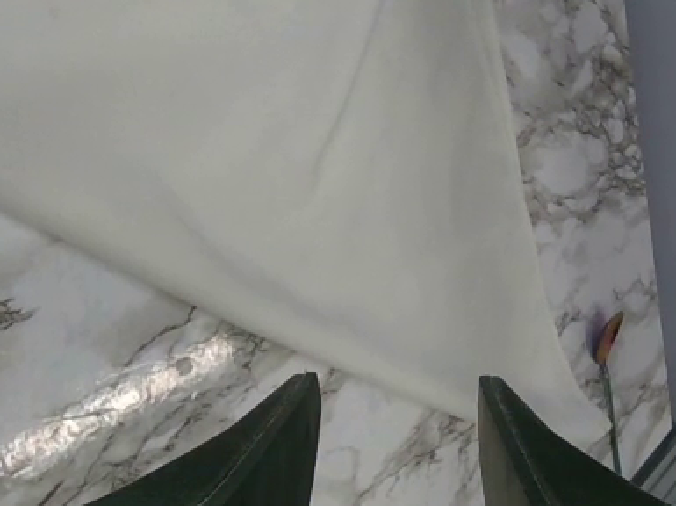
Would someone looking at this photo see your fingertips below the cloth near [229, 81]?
yes
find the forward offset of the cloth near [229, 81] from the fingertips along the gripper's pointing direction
8.4 in
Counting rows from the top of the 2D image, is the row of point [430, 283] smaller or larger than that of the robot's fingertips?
smaller
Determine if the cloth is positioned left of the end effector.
yes
